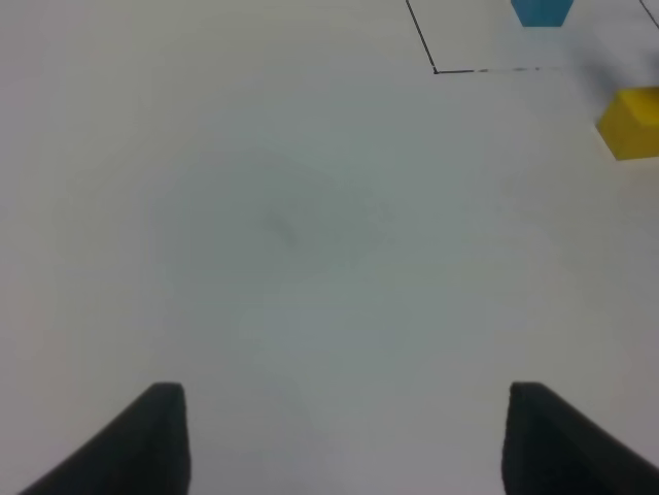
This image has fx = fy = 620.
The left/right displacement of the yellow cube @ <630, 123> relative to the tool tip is 21.8 cm right.
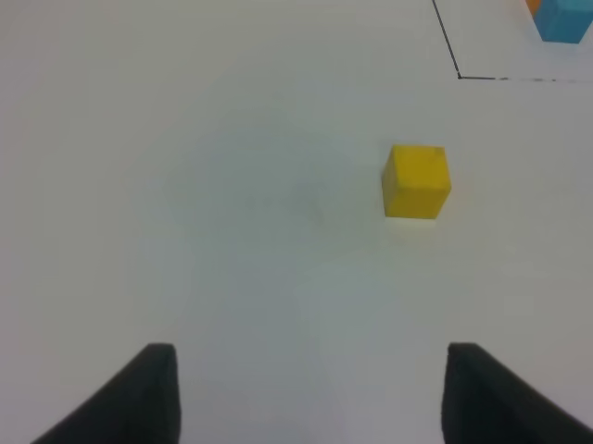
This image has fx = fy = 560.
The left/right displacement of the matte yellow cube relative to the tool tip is 7.9 cm right.
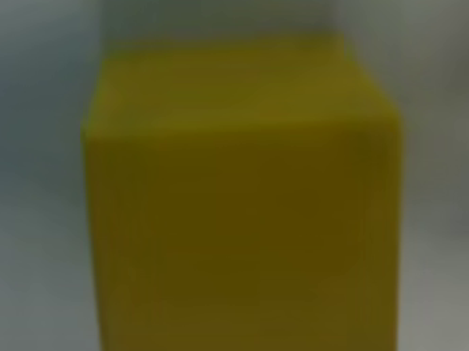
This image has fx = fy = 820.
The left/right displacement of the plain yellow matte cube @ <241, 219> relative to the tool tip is 0.5 cm right.
